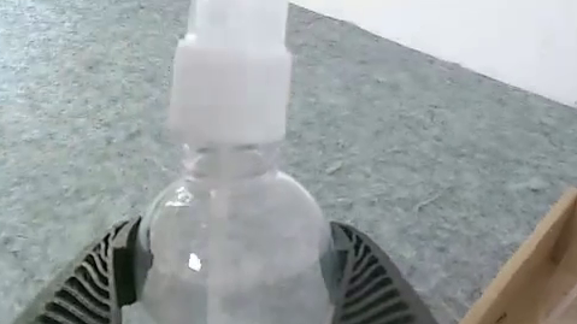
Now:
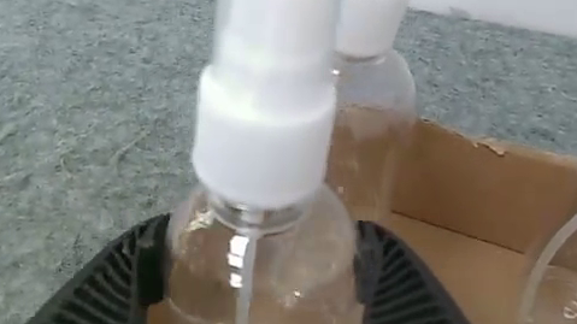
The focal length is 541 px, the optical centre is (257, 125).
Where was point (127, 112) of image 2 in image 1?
[422, 175]
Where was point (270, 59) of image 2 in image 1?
moved
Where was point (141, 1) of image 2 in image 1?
[432, 89]
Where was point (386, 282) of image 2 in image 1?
on the gripper
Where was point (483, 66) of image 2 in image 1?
out of view
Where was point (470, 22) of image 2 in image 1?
out of view
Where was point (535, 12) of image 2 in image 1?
out of view
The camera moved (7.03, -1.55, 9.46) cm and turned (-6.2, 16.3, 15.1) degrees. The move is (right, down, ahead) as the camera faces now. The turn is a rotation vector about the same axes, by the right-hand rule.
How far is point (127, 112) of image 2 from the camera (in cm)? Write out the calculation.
Match in image 1: (422, 175)
Lens distortion: small
With the camera's turn undone = (422, 175) rotated by (6.2, -16.3, -15.1) degrees = (264, 93)
Parallax in x = 264 - 127 = 137 px
Pixels from centre = 264 - 257 = 7 px
Depth = (focal length × move right - pixels from centre × move ahead) / parallax = (541 × 7.03 - 7 × 9.46) / 137 = (3803.23 - 66.22) / 137 = 3737.01 / 137 = 27.3 cm
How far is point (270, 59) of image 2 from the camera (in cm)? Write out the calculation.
Match in image 1: it moved, so can't triangulate
Estimated depth ≈ 7.3 cm
